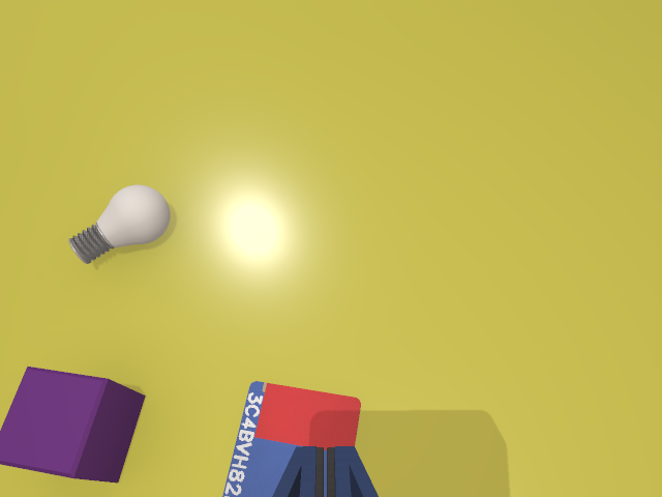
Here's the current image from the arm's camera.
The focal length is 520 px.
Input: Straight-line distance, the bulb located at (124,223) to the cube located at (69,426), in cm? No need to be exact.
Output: approx 10 cm
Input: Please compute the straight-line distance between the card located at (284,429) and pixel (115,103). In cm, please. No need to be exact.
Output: Roughly 24 cm.
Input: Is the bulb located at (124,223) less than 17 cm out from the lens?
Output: No.
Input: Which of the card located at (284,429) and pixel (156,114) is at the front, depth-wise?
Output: The card located at (284,429), I think.
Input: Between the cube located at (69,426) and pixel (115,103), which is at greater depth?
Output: The farther one is pixel (115,103).
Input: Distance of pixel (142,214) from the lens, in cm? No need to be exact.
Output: Around 27 cm.
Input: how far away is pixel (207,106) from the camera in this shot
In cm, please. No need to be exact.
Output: About 33 cm from the camera.
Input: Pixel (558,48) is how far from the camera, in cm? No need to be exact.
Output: Estimated at 32 cm.
